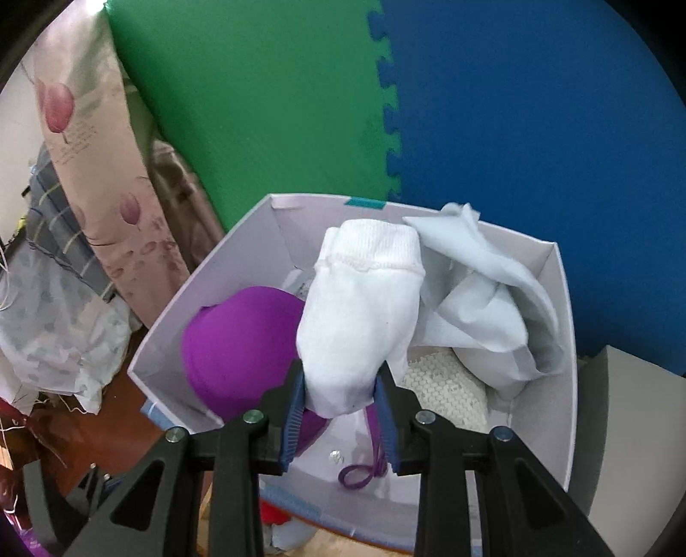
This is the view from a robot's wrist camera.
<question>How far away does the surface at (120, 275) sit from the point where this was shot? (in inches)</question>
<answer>Roughly 20.5 in.</answer>
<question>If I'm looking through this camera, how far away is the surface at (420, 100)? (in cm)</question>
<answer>Roughly 26.4 cm.</answer>
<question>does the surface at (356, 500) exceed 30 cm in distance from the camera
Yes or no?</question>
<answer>No.</answer>
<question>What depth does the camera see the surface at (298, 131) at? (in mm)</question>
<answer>Roughly 387 mm.</answer>
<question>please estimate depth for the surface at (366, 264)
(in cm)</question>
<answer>Roughly 11.8 cm.</answer>
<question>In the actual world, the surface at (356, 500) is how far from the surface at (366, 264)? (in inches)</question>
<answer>Roughly 7.4 in.</answer>
